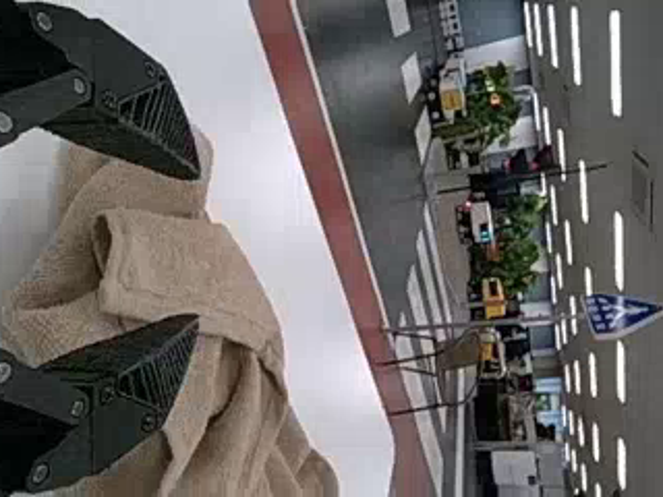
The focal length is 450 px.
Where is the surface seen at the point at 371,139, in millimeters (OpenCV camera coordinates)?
(390, -1041, 4274)

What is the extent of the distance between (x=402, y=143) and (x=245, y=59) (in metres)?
5.519

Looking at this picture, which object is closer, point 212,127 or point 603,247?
point 212,127

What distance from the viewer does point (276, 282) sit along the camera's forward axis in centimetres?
49.8

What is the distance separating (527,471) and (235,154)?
335.44 inches

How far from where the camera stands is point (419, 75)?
26.167ft

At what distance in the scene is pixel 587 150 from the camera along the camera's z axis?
747.1 cm

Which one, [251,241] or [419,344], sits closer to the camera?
[251,241]

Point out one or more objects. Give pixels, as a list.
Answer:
- towel (179, 270)

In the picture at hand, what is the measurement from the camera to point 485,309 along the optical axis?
8994 millimetres

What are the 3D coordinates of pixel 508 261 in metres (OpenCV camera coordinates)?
(4.180, 0.319, 10.339)

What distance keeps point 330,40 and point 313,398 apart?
11.340 ft

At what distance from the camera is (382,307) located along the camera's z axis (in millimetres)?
3794

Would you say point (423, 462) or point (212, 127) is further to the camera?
point (423, 462)

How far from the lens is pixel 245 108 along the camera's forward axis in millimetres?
477

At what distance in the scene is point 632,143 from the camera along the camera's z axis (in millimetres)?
5124

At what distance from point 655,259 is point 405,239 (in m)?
2.848

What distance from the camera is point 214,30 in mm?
441
